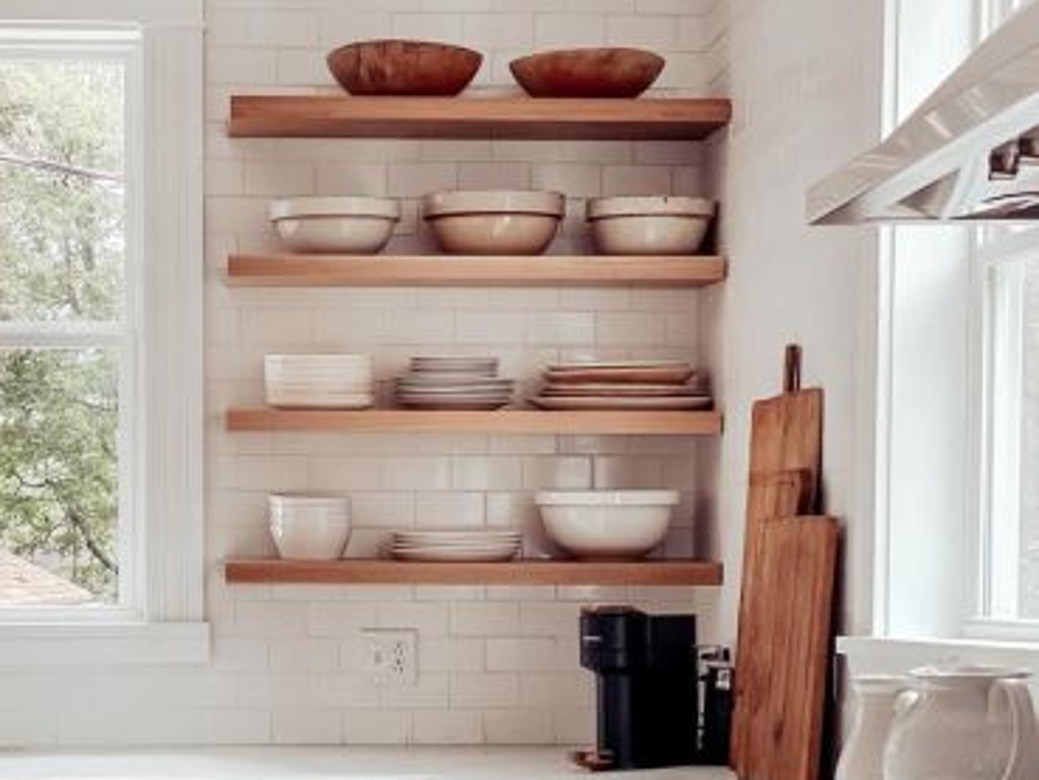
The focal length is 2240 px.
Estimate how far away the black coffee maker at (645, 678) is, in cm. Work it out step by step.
Endpoints: (636, 608), (636, 769)
Actual span: about 31.5 cm
Span in pixels = 769 - 608 = 161 px
Distance = focal length * actual span / span in pixels = 2240 * 31.5 / 161 = 438.3 cm
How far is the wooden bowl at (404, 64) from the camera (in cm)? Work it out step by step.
Endpoints: (327, 68), (481, 68)
Actual span: about 31.9 cm
Span in pixels = 481 - 327 = 154 px
Distance = focal length * actual span / span in pixels = 2240 * 31.9 / 154 = 464.0 cm
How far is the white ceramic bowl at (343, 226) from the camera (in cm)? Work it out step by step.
Endpoints: (270, 221), (399, 221)
Actual span: about 27.1 cm
Span in pixels = 399 - 270 = 129 px
Distance = focal length * actual span / span in pixels = 2240 * 27.1 / 129 = 470.6 cm
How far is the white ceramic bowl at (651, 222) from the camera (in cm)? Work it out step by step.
Endpoints: (587, 224), (713, 224)
Actual span: about 26.5 cm
Span in pixels = 713 - 587 = 126 px
Distance = focal length * actual span / span in pixels = 2240 * 26.5 / 126 = 471.1 cm
